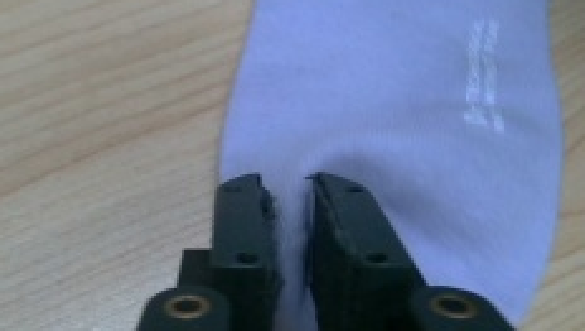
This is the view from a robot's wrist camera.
<question>Say the depth of the spot at column 311, row 296.</question>
<answer>9 centimeters</answer>
<question>At what distance from the camera does the sock at column 402, row 39 appear?</question>
<answer>14 centimeters</answer>
<question>What distance separates the spot at column 472, row 147 from the camera?</question>
<answer>12 centimeters</answer>
<question>Determine the distance from the spot at column 36, row 180 to the sock at column 402, row 39.</question>
<answer>9 centimeters</answer>
<question>Does the gap between the lens and the spot at column 61, row 243 exceed 8 centimeters?</question>
<answer>Yep</answer>
<question>Along the viewing direction, how far away is the spot at column 6, row 87?</question>
<answer>13 centimeters</answer>
<question>In this picture, how far from the camera is the spot at column 36, row 180?</question>
<answer>12 centimeters</answer>
